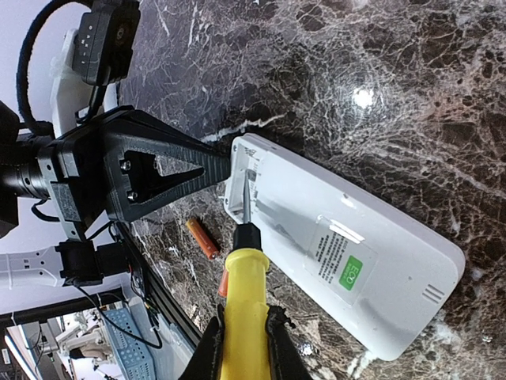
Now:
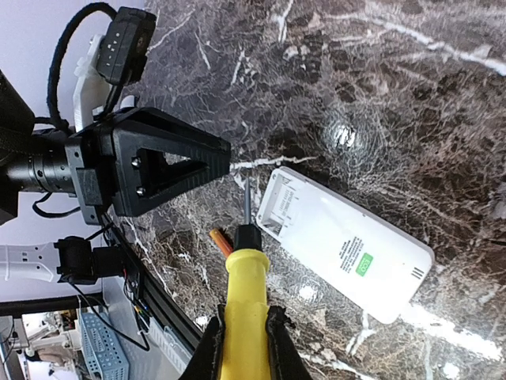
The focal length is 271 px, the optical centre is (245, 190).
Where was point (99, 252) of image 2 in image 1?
[102, 250]
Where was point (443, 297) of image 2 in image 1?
[481, 316]
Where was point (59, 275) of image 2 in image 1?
[63, 279]
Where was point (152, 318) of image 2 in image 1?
[159, 315]
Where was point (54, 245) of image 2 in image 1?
[56, 248]
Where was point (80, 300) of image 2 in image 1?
[100, 298]
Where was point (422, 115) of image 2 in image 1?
[427, 25]
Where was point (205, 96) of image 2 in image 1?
[168, 67]
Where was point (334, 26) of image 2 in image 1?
out of view
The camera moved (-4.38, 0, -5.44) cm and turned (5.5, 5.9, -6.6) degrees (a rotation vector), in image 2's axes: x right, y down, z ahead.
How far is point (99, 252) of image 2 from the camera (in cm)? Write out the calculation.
Same point in image 1: (102, 250)
Lens distortion: too large to triangulate
Depth by eye ≈ 46.6 cm
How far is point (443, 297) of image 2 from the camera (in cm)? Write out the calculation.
Same point in image 1: (481, 316)
Lens distortion: too large to triangulate
Depth by eye ≈ 12.7 cm
